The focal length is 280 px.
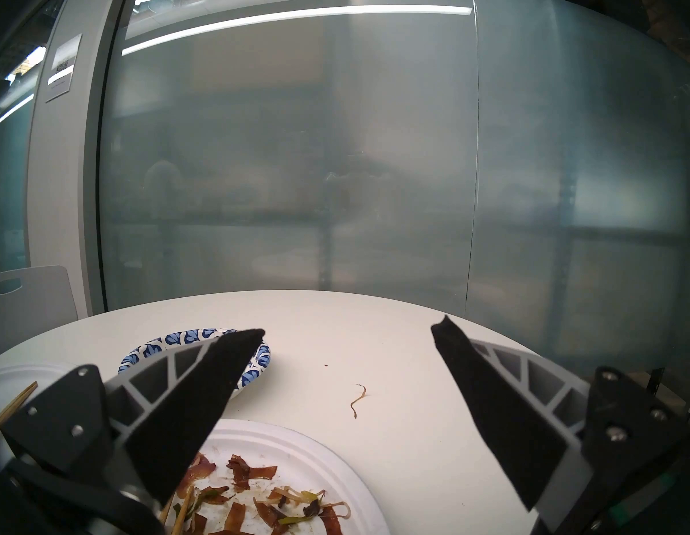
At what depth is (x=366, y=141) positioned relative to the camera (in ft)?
2.608

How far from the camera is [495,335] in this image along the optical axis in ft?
1.684

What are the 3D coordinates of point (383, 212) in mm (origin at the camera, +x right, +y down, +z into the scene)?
(114, -165, 827)

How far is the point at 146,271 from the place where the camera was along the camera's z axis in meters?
0.985

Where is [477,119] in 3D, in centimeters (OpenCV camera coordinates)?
(37.6, -41.8, 73.3)

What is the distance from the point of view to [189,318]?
1.842 feet

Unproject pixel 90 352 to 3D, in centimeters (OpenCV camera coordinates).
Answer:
(-41.1, 13.9, 38.5)

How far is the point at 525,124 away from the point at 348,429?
884mm

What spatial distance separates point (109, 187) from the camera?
0.939 metres

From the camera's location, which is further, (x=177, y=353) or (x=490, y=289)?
(x=490, y=289)

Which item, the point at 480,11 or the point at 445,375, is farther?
the point at 480,11

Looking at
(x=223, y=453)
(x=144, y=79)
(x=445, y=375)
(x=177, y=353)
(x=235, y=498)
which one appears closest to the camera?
(x=177, y=353)

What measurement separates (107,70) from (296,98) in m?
0.854

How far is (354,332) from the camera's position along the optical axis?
20.64 inches

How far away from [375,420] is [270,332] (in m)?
0.280

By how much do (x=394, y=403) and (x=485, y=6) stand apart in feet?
3.498

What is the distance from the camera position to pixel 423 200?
80.1 cm

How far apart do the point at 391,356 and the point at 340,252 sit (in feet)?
1.592

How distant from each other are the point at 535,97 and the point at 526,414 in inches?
37.97

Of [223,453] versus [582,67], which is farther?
[582,67]

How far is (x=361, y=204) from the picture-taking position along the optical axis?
0.833 meters

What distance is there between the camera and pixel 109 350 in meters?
0.401

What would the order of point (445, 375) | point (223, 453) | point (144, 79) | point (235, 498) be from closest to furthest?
point (235, 498), point (223, 453), point (445, 375), point (144, 79)
